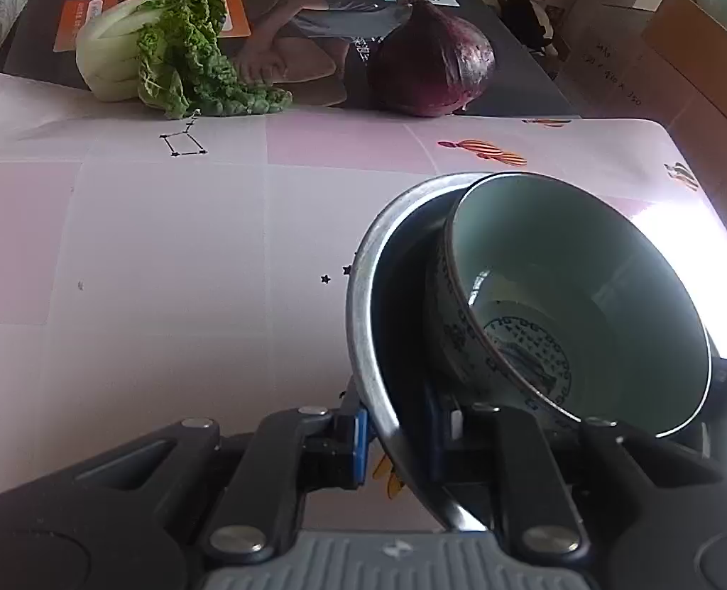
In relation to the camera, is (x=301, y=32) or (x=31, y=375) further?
(x=301, y=32)

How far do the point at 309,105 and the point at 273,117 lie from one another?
6.4cm

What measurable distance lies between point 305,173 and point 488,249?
13.7cm

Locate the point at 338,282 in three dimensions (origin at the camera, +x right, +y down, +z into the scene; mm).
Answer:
(-12, -6, 256)

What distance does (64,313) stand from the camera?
0.214 meters

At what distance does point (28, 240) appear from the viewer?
227mm

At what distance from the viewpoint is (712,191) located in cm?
75.3

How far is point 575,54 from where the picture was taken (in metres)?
0.897

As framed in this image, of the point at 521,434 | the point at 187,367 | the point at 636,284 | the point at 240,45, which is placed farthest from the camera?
the point at 240,45

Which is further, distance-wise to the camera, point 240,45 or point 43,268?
point 240,45

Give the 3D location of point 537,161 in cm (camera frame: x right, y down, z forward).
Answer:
(12.3, -9.5, 35.5)

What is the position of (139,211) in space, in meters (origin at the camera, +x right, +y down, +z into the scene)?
(-0.115, -0.041, 0.252)

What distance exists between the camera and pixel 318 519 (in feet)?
0.640

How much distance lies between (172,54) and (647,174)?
14.74 inches

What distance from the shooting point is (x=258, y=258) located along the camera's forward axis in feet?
0.831

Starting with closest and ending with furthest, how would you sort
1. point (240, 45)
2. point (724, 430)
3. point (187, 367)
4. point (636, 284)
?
1. point (724, 430)
2. point (636, 284)
3. point (187, 367)
4. point (240, 45)

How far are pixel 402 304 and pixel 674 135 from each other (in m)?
0.870

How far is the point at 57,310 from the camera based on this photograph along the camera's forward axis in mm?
214

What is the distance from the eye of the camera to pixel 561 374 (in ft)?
0.606

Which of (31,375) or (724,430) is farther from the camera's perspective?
(31,375)

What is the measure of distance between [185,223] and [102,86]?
16.3 centimetres

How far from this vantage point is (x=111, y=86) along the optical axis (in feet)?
1.065
